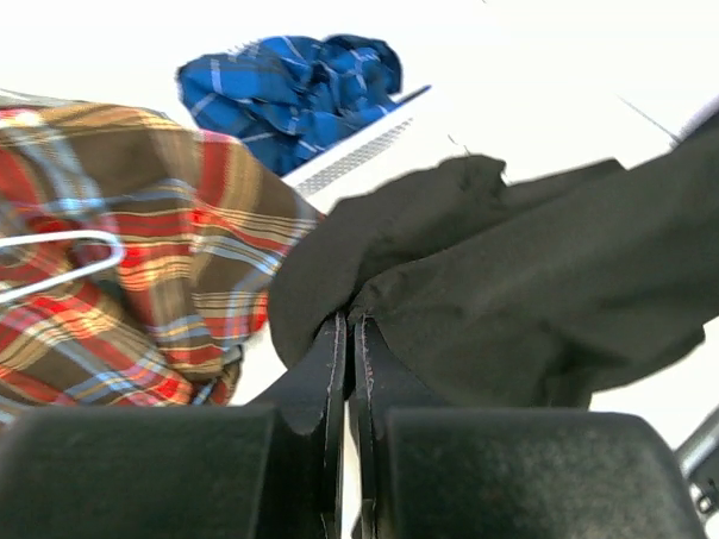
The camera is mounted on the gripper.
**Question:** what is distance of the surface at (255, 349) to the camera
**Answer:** Close to 21.7 inches.

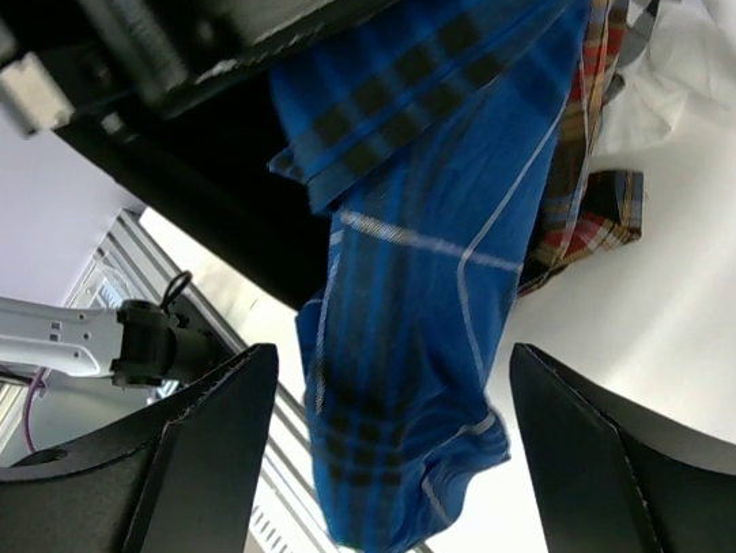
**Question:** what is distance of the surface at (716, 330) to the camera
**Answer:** Close to 15.4 inches.

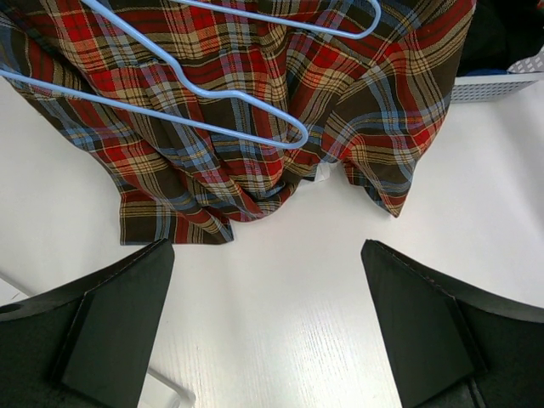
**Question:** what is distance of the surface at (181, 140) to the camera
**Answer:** Close to 13.6 inches.

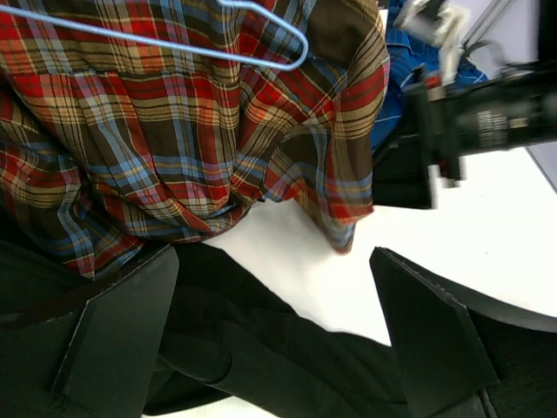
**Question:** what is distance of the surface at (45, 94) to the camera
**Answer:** Close to 11.6 inches.

